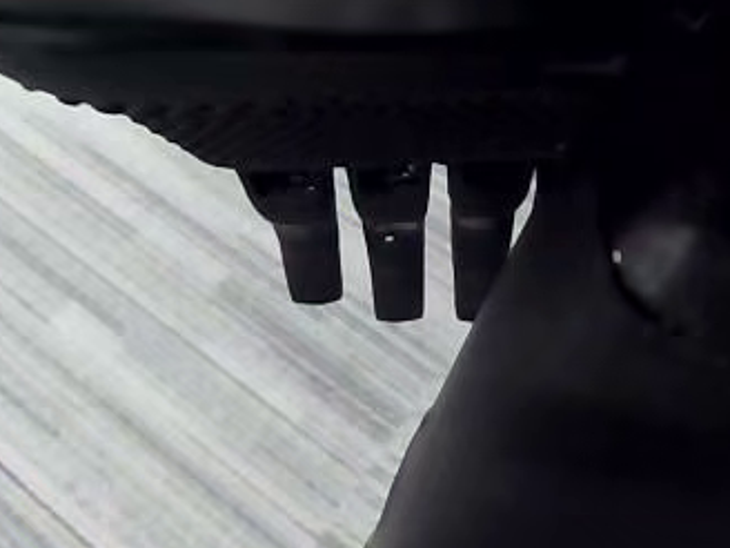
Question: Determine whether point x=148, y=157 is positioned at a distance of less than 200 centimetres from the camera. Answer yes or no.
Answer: yes

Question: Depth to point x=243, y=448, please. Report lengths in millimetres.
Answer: Roughly 653 millimetres.

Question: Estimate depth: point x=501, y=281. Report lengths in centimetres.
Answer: Maybe 7.3 centimetres.

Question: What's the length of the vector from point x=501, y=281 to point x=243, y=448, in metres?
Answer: It comes to 0.616 metres.

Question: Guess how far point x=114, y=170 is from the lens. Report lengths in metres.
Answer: About 0.812 metres.

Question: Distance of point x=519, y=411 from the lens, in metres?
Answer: Roughly 0.072 metres from the viewpoint.

